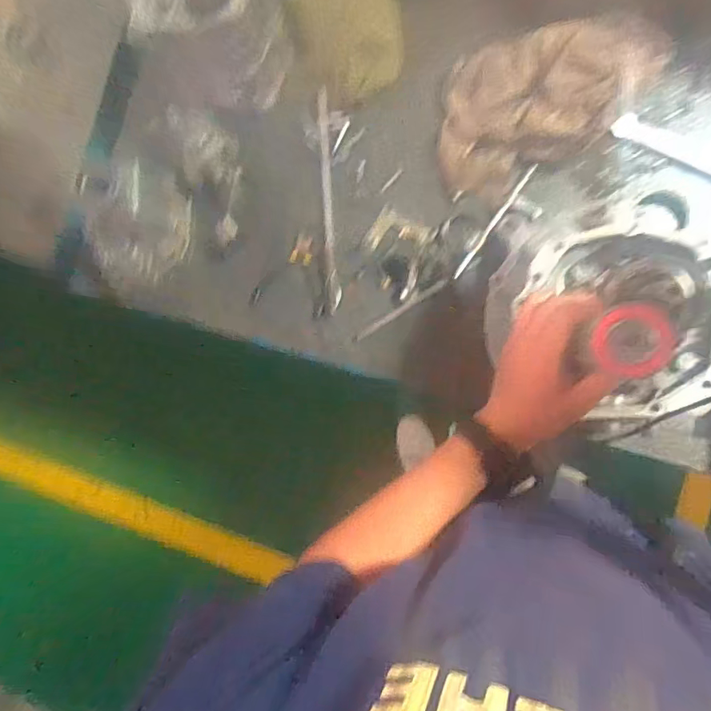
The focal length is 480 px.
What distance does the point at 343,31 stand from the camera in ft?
2.41

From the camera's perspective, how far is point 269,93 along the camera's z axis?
75.1 cm

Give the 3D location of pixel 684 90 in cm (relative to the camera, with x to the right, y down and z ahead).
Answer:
(48.4, -39.1, 71.2)

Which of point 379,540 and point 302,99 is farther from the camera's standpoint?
point 302,99

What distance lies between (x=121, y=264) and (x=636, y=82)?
2.646ft

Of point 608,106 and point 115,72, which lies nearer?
point 608,106

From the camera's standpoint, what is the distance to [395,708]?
9.47 inches

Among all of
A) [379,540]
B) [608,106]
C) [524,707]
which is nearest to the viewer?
[524,707]

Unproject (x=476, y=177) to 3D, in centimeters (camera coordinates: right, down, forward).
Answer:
(18.6, -27.3, 74.0)

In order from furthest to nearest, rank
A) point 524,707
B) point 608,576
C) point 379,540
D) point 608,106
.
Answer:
1. point 608,106
2. point 379,540
3. point 608,576
4. point 524,707

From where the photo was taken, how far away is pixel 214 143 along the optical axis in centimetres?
74.4

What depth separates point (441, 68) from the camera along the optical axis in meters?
0.75

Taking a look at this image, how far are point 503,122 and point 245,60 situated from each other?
39.8cm

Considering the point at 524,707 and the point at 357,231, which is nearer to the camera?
the point at 524,707

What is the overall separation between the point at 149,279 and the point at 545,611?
0.69 m

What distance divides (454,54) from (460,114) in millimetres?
96

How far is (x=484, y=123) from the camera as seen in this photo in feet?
2.40

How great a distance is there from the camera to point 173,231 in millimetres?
756

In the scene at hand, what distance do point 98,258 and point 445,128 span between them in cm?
57.2

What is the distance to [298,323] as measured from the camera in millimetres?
759

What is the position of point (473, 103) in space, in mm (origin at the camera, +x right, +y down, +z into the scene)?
(179, -381, 731)

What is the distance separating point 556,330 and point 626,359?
8.3cm

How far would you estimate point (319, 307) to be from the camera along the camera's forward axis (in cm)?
75.8
